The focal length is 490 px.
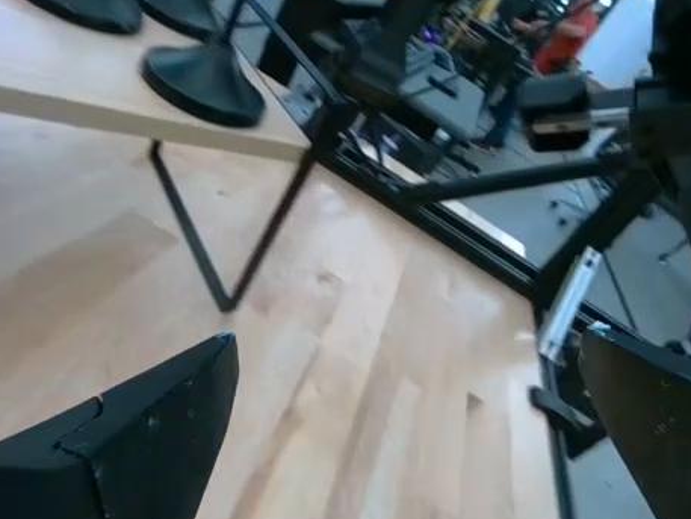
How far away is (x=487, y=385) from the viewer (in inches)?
18.12

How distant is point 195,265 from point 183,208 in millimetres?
73

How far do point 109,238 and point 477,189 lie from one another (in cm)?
42.7

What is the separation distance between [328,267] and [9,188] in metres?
0.264

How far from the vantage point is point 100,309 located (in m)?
0.314

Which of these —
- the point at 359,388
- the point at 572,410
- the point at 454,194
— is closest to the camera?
the point at 359,388

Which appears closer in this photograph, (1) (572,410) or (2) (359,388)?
(2) (359,388)

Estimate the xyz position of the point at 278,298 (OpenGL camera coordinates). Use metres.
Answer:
(-0.055, -0.033, -0.408)

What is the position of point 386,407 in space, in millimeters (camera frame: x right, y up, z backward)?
(32, -113, -374)

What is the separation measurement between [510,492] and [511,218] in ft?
11.574

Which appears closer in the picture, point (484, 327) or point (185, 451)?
point (185, 451)

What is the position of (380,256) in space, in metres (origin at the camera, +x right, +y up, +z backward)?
(0.039, 0.003, -0.548)

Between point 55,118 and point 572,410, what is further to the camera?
point 572,410

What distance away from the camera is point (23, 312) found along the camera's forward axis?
287 mm

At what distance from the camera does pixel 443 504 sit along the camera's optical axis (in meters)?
0.330

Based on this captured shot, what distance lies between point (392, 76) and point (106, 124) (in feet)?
1.436

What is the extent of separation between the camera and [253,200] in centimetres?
50.0

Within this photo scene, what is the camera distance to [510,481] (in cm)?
37.7

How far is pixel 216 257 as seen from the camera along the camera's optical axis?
1.338ft

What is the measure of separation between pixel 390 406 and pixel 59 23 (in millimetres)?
321

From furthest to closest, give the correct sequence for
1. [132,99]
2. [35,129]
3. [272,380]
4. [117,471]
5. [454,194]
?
[454,194]
[35,129]
[272,380]
[132,99]
[117,471]

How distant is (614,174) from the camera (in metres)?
0.575

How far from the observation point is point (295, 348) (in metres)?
0.374
